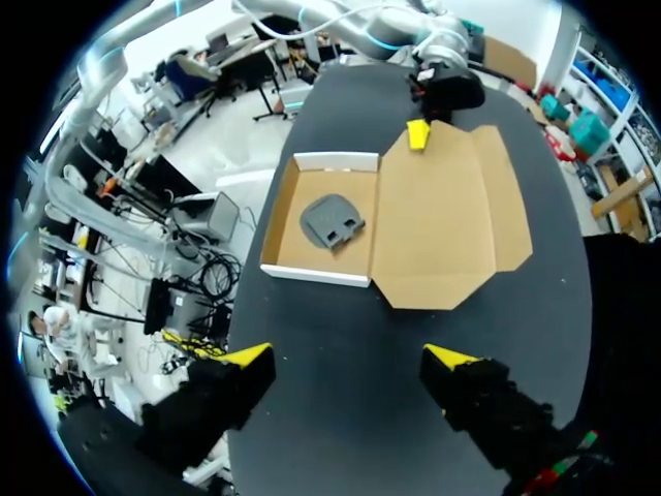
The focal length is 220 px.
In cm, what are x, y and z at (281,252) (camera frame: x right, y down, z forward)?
(-9.6, -1.9, 31.5)

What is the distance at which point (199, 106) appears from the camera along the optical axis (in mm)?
1878

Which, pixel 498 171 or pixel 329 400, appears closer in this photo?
pixel 498 171

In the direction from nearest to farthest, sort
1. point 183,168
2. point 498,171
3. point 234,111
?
point 498,171 < point 183,168 < point 234,111

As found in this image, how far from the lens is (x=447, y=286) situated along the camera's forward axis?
0.626 ft

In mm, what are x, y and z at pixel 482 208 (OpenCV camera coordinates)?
(135, -56, 177)

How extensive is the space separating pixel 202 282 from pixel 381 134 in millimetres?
1137

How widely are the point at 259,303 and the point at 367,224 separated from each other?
0.647ft

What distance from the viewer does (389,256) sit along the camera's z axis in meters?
0.250

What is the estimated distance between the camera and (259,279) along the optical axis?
0.311 meters

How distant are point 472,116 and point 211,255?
1.299 meters

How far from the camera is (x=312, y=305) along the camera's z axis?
291 millimetres

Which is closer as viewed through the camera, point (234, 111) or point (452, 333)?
point (452, 333)

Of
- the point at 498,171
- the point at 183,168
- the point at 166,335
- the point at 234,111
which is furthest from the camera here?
the point at 234,111

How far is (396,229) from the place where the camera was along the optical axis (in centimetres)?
25.5

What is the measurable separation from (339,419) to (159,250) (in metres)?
1.078

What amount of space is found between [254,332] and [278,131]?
5.719 ft

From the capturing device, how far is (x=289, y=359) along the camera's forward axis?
273 millimetres

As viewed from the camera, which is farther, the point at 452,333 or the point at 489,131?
the point at 452,333

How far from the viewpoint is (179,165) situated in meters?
1.632

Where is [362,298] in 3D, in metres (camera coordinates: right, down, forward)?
(0.022, 0.044, 0.286)

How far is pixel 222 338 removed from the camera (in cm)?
94.8

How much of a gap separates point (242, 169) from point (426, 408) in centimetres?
172.9
